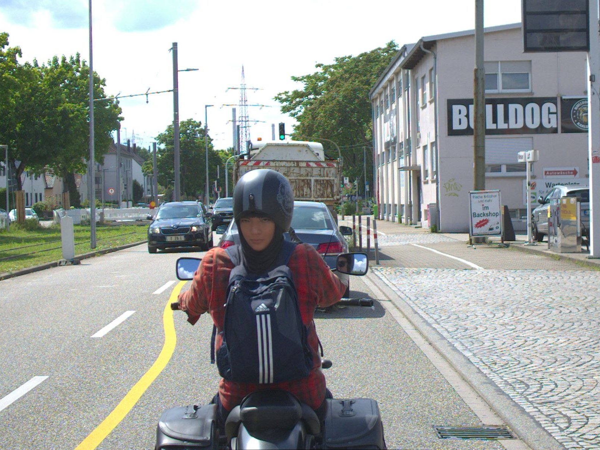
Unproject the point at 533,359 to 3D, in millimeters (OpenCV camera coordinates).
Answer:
(2154, 1238, 11847)

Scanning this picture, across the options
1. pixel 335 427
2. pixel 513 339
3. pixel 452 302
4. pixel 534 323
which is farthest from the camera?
pixel 452 302

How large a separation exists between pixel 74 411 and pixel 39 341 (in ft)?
15.3

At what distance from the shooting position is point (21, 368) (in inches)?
462

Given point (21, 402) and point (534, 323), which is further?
point (534, 323)

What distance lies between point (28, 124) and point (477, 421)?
65.1 metres

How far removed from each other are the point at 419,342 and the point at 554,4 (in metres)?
13.2

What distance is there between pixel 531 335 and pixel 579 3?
518 inches

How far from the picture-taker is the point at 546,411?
356 inches

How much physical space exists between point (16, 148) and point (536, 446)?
223 ft

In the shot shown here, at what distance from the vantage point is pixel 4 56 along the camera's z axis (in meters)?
58.8

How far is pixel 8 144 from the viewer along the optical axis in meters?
73.6

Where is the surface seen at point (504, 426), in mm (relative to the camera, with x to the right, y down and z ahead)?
(1406, 1380, 8842)

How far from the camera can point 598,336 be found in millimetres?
13446

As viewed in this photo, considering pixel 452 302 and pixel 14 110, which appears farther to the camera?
pixel 14 110

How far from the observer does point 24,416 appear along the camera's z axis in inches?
358

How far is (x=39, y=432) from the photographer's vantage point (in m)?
8.49

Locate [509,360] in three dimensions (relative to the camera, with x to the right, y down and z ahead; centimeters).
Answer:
(192, 124, 1179)

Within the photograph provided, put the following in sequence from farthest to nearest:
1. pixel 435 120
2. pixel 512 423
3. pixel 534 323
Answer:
pixel 435 120 → pixel 534 323 → pixel 512 423

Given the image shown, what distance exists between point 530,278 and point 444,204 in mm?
28065

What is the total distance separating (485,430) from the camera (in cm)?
869

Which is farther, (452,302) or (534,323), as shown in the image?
(452,302)

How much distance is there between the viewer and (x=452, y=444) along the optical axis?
823cm
